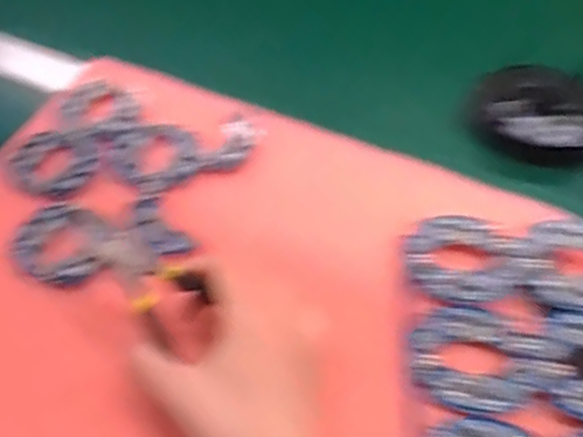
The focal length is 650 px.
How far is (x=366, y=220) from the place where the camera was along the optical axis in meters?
0.454

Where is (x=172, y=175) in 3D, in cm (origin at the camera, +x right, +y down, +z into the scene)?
(-8.5, -3.0, 45.9)

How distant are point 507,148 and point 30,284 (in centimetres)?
37.1

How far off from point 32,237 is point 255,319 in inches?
6.90

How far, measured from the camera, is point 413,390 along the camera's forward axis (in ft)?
1.214

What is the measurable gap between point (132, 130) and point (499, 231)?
0.874 ft

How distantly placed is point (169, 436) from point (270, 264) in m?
0.128

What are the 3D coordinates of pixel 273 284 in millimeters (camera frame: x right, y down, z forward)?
(-11, 40, 395)

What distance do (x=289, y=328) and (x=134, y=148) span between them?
199 millimetres

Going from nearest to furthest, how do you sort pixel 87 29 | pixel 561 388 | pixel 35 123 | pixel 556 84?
1. pixel 561 388
2. pixel 35 123
3. pixel 556 84
4. pixel 87 29

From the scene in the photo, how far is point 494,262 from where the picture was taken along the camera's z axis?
42.5 cm

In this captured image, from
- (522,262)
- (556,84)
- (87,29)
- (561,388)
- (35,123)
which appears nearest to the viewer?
(561,388)

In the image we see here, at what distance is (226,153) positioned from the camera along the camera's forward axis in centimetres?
47.9

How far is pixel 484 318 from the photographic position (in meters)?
0.402

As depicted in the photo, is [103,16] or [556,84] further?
[103,16]

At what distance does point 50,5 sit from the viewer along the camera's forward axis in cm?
106.2

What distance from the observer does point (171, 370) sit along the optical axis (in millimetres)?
325

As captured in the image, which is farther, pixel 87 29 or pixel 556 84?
pixel 87 29

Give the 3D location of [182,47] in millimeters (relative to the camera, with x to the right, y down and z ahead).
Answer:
(-238, -370, 1411)

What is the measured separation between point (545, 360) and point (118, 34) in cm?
110.6

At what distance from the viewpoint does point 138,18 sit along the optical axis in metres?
1.282

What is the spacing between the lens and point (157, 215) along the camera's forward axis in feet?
1.425

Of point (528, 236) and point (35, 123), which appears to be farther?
point (35, 123)
